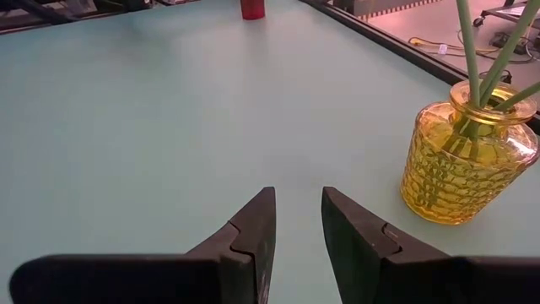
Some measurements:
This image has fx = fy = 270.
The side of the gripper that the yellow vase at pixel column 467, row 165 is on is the right.
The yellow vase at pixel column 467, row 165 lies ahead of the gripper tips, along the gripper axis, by 0.061m.
